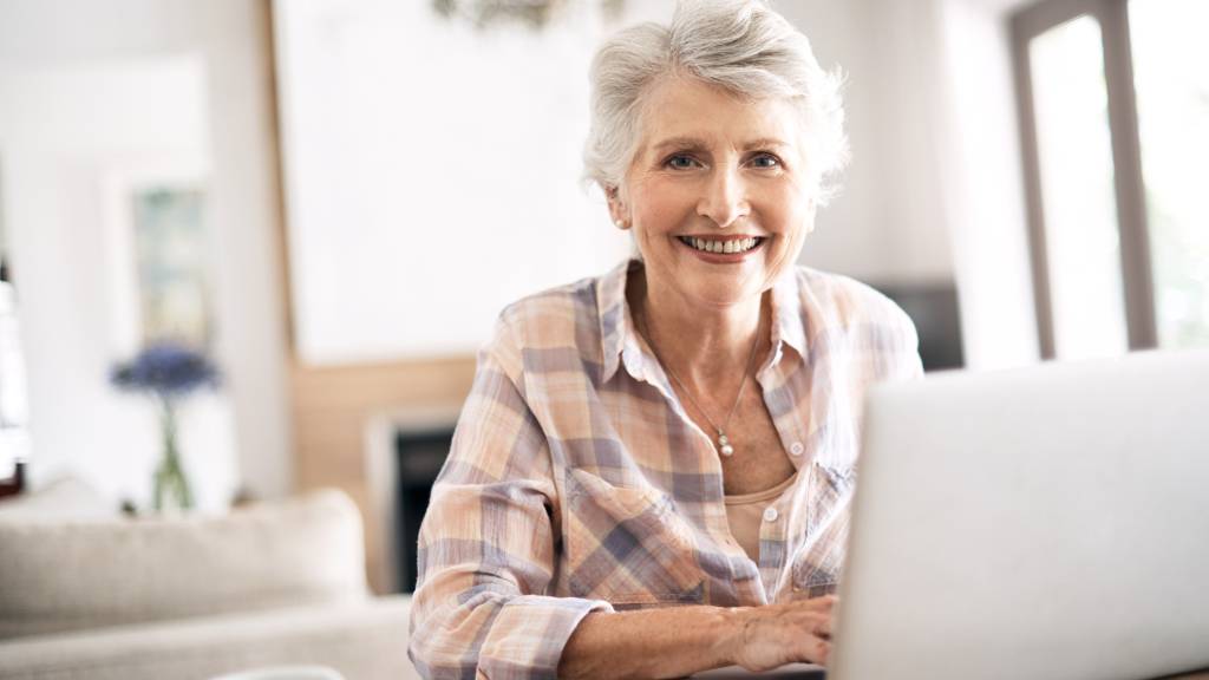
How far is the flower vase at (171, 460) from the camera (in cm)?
338.3
